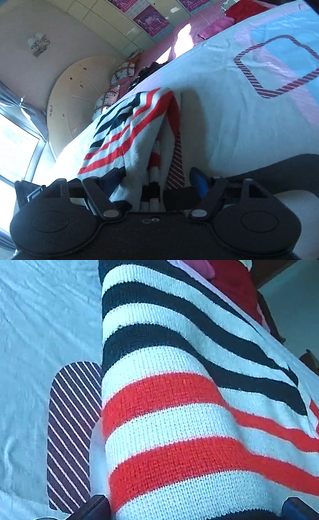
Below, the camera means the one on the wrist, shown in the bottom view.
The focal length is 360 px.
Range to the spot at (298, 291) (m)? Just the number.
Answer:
3.235
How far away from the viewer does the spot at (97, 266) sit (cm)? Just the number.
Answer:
26.0
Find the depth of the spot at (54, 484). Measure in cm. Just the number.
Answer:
15.0
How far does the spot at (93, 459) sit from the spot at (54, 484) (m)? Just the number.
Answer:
0.027
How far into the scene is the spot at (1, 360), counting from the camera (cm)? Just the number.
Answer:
16.2
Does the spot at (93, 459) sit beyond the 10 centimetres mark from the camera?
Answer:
Yes
